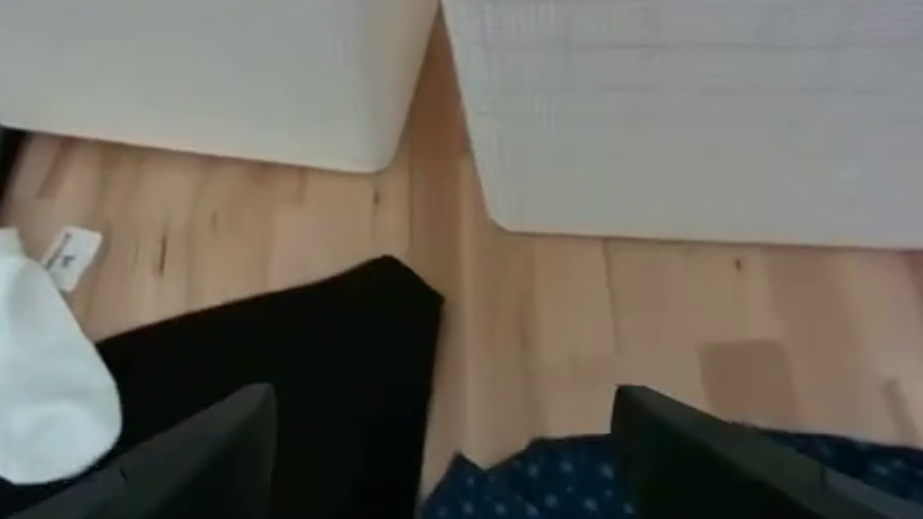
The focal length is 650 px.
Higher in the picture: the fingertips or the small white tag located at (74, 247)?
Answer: The small white tag located at (74, 247).
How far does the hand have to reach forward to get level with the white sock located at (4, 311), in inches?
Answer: 11.9 in.
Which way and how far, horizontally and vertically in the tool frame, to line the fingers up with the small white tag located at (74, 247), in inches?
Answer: 9.5 in left; 2.6 in down.
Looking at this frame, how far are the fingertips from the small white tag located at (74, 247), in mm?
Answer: 439 mm.
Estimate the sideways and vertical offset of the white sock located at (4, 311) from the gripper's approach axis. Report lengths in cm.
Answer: 26.7 cm left; 9.5 cm down.
